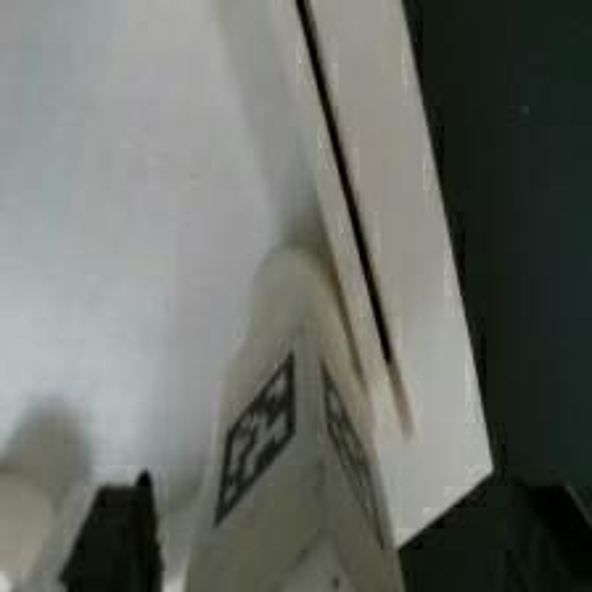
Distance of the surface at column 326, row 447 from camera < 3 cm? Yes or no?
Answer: No
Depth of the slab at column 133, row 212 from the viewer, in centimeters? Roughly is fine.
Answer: 14
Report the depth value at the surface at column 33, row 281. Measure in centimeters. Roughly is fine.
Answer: 14
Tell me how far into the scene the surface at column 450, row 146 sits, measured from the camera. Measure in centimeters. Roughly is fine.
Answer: 14
